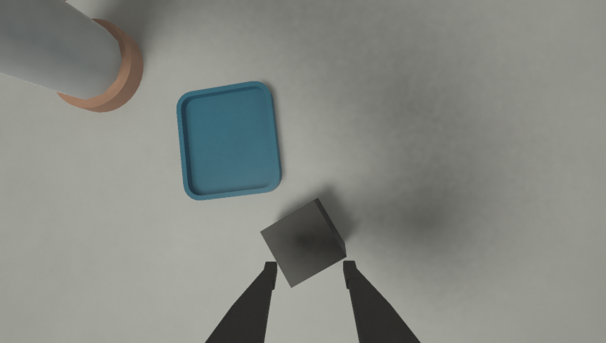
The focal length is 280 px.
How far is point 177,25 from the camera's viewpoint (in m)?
0.29

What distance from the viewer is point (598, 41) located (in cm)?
24.1

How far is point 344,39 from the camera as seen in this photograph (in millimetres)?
267

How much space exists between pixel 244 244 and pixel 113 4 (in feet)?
0.94

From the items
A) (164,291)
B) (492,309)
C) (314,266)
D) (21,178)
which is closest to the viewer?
(314,266)

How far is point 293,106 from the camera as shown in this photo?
27.0 centimetres

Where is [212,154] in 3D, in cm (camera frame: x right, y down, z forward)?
(-8.7, -1.6, 27.4)

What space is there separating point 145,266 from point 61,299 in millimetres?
98

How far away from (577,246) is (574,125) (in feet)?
0.33

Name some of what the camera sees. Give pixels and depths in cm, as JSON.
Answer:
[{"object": "tray", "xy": [229, 141], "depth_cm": 27.2}, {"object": "cube", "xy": [304, 242], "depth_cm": 21.4}]

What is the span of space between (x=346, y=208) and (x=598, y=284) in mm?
212

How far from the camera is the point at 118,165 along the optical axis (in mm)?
288

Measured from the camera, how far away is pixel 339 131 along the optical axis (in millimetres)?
263

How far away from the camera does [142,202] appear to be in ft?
0.93

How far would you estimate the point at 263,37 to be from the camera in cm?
27.7

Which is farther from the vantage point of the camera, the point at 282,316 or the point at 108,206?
the point at 108,206

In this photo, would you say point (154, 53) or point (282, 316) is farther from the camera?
point (154, 53)

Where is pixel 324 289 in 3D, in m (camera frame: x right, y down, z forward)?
(0.019, 0.107, 0.258)
